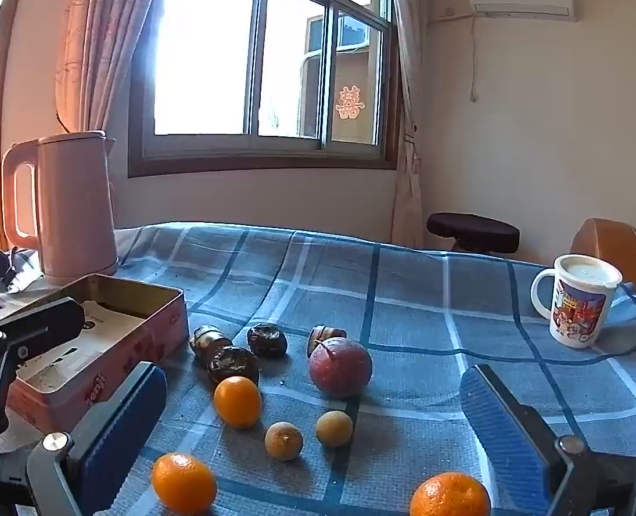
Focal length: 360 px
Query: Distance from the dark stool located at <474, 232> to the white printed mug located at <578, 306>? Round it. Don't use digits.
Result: one hundred seventy-two centimetres
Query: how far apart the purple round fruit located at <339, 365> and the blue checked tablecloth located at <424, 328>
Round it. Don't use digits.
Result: eighteen centimetres
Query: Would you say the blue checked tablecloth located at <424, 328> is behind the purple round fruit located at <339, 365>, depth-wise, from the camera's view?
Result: yes
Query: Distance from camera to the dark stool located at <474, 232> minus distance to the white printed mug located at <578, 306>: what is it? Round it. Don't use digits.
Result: one hundred sixty centimetres
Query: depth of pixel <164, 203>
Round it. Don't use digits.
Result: one hundred twenty-eight centimetres
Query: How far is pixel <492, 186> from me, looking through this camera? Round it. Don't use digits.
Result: two hundred twenty-eight centimetres
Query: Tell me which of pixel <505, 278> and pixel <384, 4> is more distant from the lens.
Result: pixel <384, 4>
